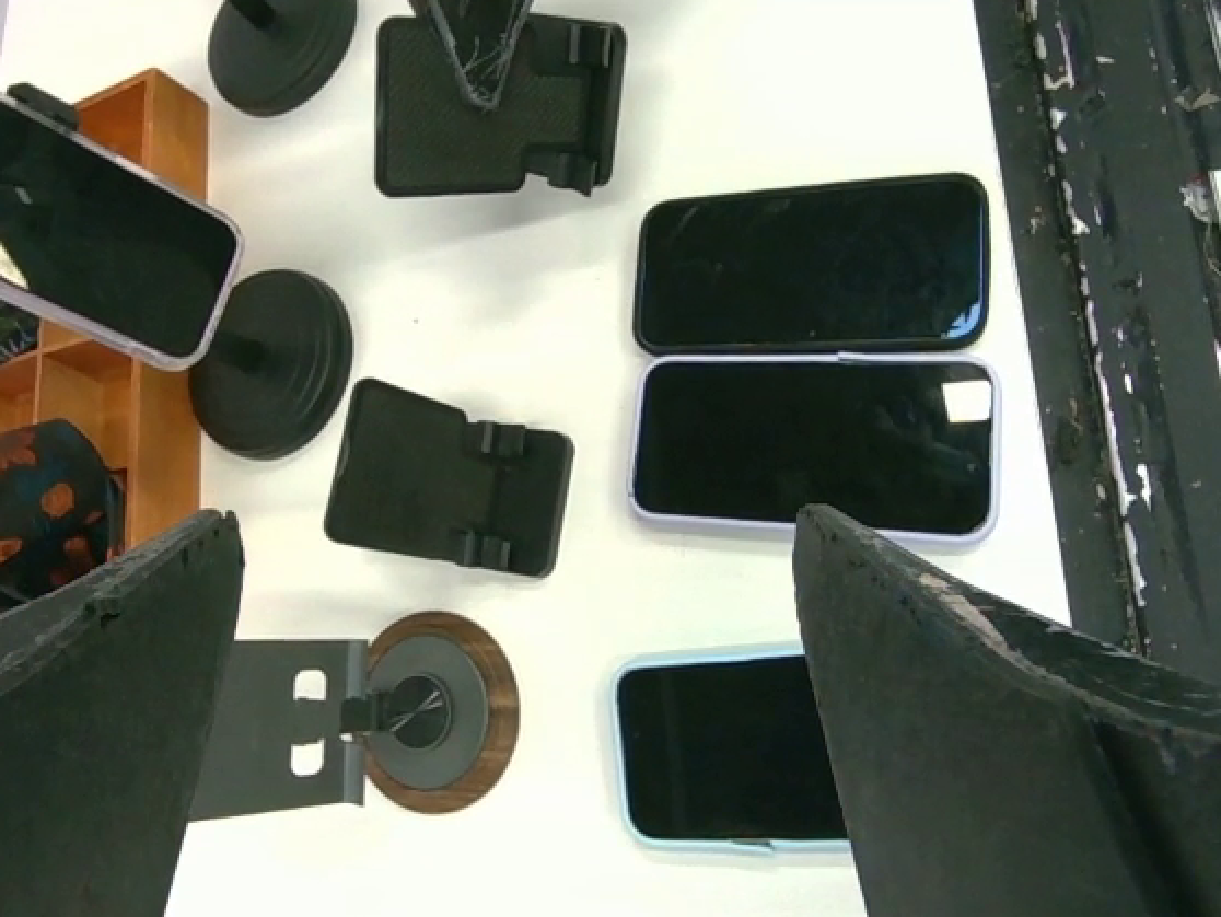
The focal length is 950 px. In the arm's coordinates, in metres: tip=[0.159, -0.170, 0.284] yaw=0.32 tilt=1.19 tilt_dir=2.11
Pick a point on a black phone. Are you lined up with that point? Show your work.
Black phone: pixel (773, 436)
Where the gripper would land if lowered vertically: (851, 604)
Error right in the picture ≈ -0.024 m
Error up in the picture ≈ 0.070 m
Picture right, in the arm's axes = (cos(yaw), sin(yaw)) = (cos(0.32), sin(0.32)) = (0.949, 0.315)
Picture up, in the arm's axes = (-sin(yaw), cos(yaw)) = (-0.315, 0.949)
Move = error right * picture right + error up * picture up = -0.024 * (0.949, 0.315) + 0.070 * (-0.315, 0.949) = (-0.045, 0.059) m
Target = tip + move = (0.159, -0.170) + (-0.045, 0.059) = (0.114, -0.111) m
Length of the move = sqrt((-0.045)^2 + 0.059^2) = 0.074 m
Lined up (within 0.02 m)? 0.074 >= 0.02, so no
